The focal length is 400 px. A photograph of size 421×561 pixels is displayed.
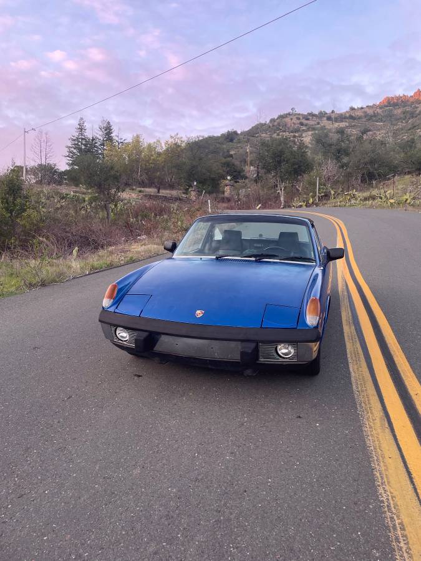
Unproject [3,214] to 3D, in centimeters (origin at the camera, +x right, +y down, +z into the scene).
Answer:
(-573, -182, 1097)

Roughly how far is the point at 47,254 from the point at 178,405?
878 centimetres

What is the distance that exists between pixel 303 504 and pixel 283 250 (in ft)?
9.24

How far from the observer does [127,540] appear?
1.80 m

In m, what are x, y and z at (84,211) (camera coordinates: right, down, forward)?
(-5.42, -2.97, 17.05)

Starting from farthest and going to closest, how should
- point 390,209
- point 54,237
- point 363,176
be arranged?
point 363,176
point 390,209
point 54,237

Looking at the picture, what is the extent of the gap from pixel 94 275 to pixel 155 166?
5577cm

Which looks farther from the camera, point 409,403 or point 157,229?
point 157,229

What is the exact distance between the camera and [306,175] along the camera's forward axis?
4538cm

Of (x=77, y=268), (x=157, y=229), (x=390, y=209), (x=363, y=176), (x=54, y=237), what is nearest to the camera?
(x=77, y=268)

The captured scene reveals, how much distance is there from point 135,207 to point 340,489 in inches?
730

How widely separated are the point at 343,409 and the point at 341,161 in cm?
5340

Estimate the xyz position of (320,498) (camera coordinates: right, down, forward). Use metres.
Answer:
(0.57, 1.12, 2.04)

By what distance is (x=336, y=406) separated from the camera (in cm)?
294

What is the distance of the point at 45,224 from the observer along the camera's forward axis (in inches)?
484

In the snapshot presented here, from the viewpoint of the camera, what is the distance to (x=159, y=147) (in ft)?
225

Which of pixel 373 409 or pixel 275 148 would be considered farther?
pixel 275 148

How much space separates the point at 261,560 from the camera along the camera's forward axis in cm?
169

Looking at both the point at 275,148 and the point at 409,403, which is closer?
the point at 409,403

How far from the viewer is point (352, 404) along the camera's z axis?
2.96 meters

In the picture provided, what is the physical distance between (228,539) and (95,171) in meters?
24.1

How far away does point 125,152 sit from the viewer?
66.1 meters

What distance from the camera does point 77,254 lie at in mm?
11750
